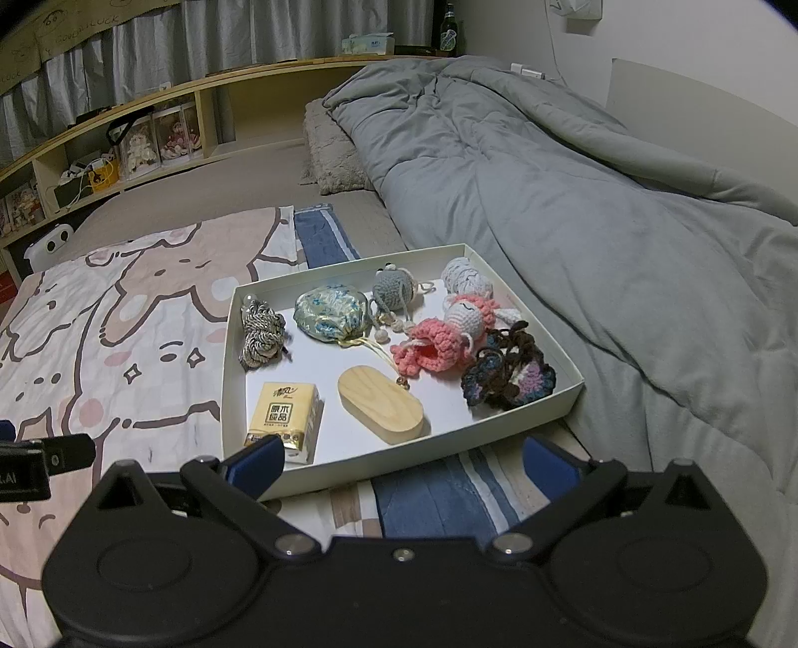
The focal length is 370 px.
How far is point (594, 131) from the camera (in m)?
0.56
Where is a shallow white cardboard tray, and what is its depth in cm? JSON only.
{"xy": [574, 372], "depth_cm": 32.4}
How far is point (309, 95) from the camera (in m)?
1.17
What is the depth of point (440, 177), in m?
0.60
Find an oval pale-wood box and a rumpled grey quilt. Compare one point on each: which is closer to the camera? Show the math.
Oval pale-wood box: pixel (382, 411), depth ≈ 32.3 cm
Rumpled grey quilt: pixel (574, 210), depth ≈ 40.2 cm
Depths: 32.3 < 40.2
Closer to the camera: oval pale-wood box
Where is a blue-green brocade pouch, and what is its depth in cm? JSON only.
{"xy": [332, 314], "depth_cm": 41.2}
